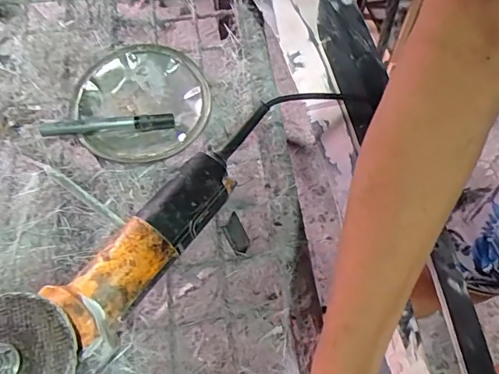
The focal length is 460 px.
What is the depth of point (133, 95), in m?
0.508
